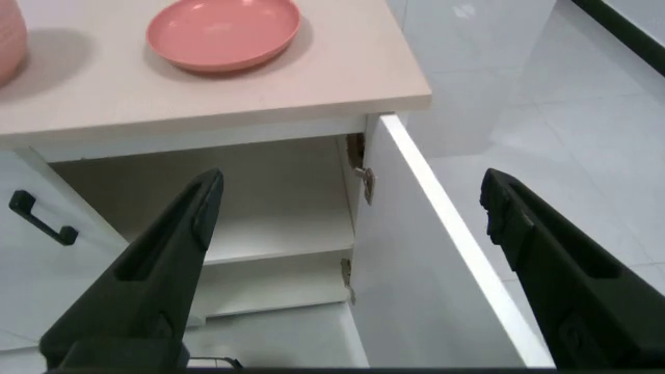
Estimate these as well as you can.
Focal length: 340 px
distance between the surface at [171, 157] and the swung-out cabinet door at [447, 239]	67.0 cm
depth at the swung-out cabinet door at [447, 239]	25.9 cm
measured depth of the surface at [274, 112]	31.3 cm
sensor-to-surface at [417, 237] distance	31.2 cm
range to the surface at [166, 123]	30.5 cm
greater camera distance (the surface at [520, 105], the surface at [171, 157])	the surface at [520, 105]
farther from camera (the surface at [476, 97] vs the surface at [481, 152])	the surface at [481, 152]
line length the surface at [476, 97] to the surface at [274, 112]	98.5 cm
